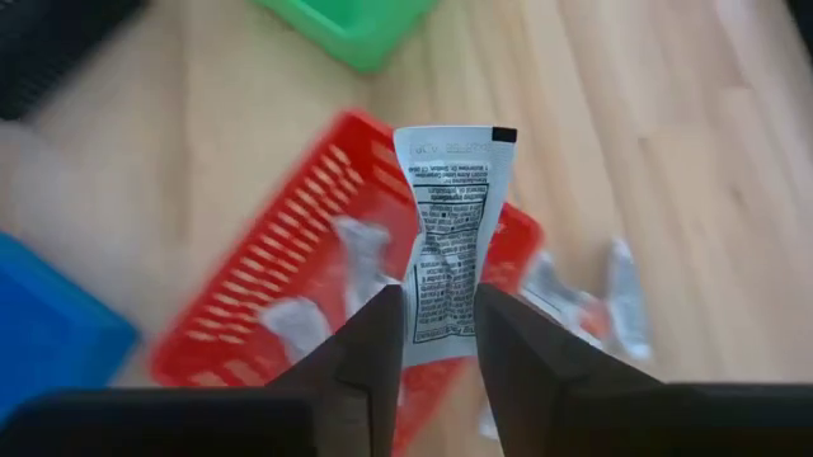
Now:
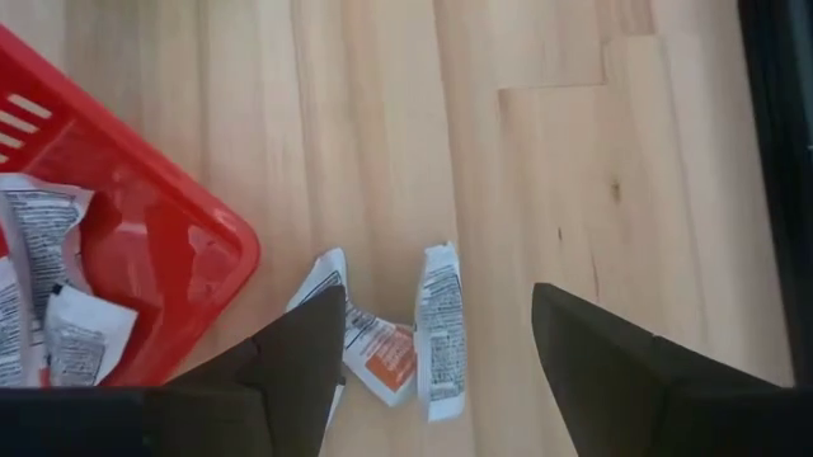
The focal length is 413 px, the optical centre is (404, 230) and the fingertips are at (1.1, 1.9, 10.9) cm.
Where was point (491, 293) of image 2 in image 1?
[656, 274]
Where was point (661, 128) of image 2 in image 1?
[766, 151]
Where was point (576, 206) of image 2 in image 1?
[708, 210]
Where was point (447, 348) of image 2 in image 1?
[633, 310]
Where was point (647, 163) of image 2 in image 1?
[759, 176]
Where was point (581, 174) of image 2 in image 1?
[708, 188]
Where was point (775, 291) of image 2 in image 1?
out of view
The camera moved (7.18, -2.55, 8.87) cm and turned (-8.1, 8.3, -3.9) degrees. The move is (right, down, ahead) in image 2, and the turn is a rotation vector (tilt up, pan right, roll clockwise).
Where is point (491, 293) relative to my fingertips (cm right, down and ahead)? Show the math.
Match in image 1: (656, 274)
Lens distortion: small
With the camera's turn undone = (656, 274) rotated by (8.1, -8.3, 3.9) degrees = (577, 228)
Parallax in x = 577 - 491 = 86 px
Pixels from centre = 577 - 404 = 173 px
Depth = (focal length * move right - pixels from centre * move ahead) / parallax = (413 * 7.18 - 173 * 8.87) / 86 = (2965.34 - 1534.51) / 86 = 1430.83 / 86 = 16.6 cm
Right of the camera = (x - centre x) * depth / focal length = (491 - 404) * 16.6 / 413 = 3.5 cm
Down from the camera = (y - centre y) * depth / focal length = (293 - 230) * 16.6 / 413 = 2.5 cm
Offset = (right, down, depth) - fingertips = (3.5, 2.5, 16.6) - (1.1, 1.9, 10.9) = (2.4, 0.6, 5.7) cm
Between the fingers? no
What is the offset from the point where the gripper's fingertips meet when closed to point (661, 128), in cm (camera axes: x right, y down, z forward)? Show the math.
Match in image 1: (766, 151)
Lens distortion: small, but there's too little parallax to triangulate reliably
Estimated depth ~ 16.9 cm
Right of the camera = (x - centre x) * depth / focal length = (661 - 404) * 16.9 / 413 = 10.5 cm
Down from the camera = (y - centre y) * depth / focal length = (128 - 230) * 16.9 / 413 = -4.2 cm
Offset = (right, down, depth) - fingertips = (10.5, -4.2, 16.9) - (1.1, 1.9, 10.9) = (9.4, -6.1, 6.0) cm
Between the fingers? no
